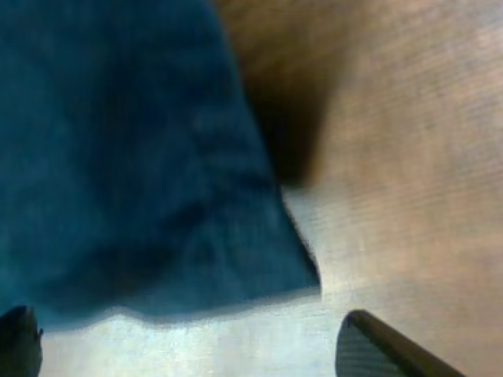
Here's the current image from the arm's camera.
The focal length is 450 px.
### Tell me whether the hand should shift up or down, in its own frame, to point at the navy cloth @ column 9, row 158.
Up.

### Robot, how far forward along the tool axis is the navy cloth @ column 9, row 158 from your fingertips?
29 millimetres.

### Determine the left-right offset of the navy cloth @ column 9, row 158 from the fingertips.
Left 44 millimetres.

